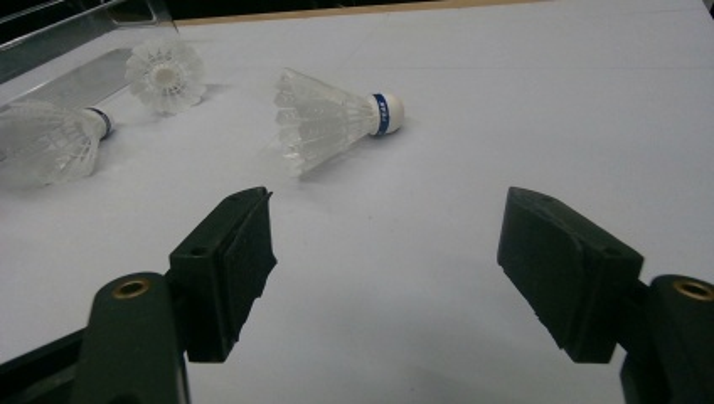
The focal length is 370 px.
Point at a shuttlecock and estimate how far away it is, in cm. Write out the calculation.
Position in the image: (164, 63)
Edges: (165, 39), (165, 111)
Size in the image = 111 − 39 = 72 px
True size ≈ 6.1 cm
Depth = focal length × true size ÷ size in the image = 370 × 6.1 ÷ 72 = 31.3 cm
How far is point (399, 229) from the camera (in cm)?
17.9
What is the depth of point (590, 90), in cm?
24.3
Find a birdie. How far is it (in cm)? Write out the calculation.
Position in the image: (51, 133)
Edges: (56, 106), (56, 182)
Size in the image = 182 − 106 = 76 px
True size ≈ 5.9 cm
Depth = focal length × true size ÷ size in the image = 370 × 5.9 ÷ 76 = 28.7 cm
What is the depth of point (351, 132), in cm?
21.4
